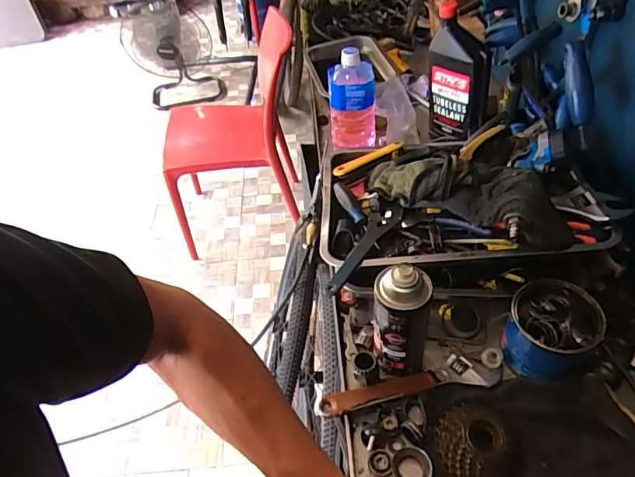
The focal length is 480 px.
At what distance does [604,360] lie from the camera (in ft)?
1.985

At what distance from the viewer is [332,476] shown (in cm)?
42.9

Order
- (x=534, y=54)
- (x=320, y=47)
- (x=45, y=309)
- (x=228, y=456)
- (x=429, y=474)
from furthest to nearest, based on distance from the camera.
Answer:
(x=228, y=456) → (x=320, y=47) → (x=534, y=54) → (x=429, y=474) → (x=45, y=309)

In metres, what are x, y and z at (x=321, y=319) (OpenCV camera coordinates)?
(0.010, 0.225, 1.336)

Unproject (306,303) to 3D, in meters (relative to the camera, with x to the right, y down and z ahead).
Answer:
(-0.026, 0.150, 1.104)

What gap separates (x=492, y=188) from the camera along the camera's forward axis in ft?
2.059

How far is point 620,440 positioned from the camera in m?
0.539

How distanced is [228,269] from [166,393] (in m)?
0.519

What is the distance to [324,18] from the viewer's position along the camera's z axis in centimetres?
131.6

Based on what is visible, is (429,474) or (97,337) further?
(429,474)

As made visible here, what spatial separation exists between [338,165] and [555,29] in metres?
0.381

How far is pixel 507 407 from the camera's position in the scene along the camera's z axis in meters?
0.583

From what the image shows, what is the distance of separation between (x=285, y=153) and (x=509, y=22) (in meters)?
1.599

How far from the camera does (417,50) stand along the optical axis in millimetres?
1215

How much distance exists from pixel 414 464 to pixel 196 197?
71.13 inches

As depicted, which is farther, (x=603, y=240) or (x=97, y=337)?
(x=603, y=240)

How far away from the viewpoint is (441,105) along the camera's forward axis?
2.949 feet

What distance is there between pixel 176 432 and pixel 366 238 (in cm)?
108.1

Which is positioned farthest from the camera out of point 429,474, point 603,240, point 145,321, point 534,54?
point 534,54

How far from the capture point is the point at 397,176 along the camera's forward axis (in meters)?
0.700

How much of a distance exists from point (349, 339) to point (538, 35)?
0.521 meters

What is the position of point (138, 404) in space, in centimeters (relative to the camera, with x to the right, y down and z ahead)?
(-62.0, 57.4, 165.8)

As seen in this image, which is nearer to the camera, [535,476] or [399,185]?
[535,476]
